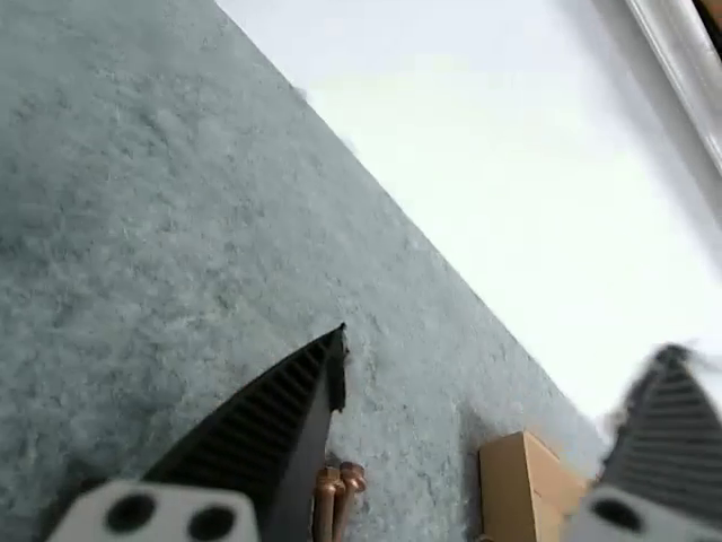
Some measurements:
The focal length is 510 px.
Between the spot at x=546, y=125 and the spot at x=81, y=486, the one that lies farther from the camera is the spot at x=546, y=125.
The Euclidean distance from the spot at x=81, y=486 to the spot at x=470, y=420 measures 11.7 inches.
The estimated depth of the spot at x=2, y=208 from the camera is 8.1 inches.
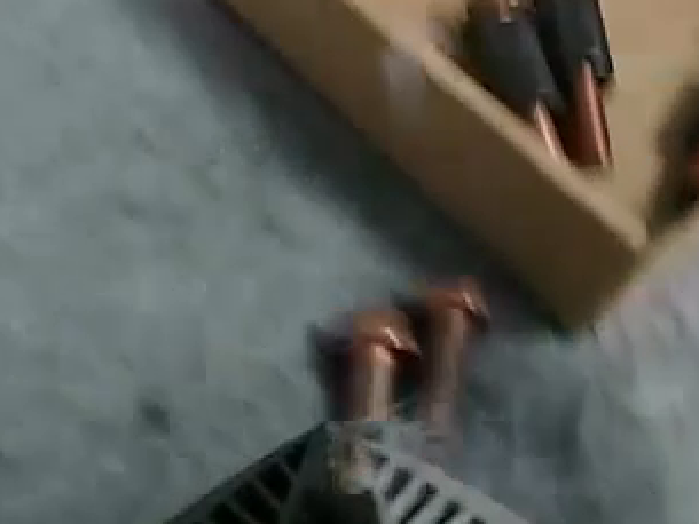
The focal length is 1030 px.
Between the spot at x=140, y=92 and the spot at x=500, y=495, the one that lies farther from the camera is the spot at x=140, y=92.
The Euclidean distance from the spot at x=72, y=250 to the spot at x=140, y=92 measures 2.2 inches.
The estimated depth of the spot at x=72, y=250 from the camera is 9.9 inches.
